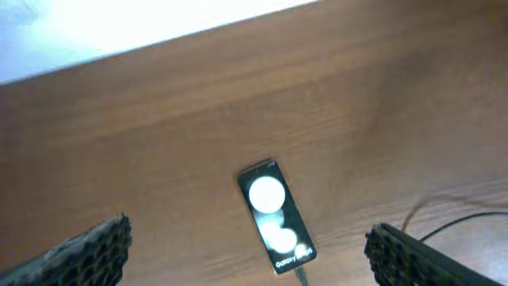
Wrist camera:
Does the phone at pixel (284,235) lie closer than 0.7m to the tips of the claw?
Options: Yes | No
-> Yes
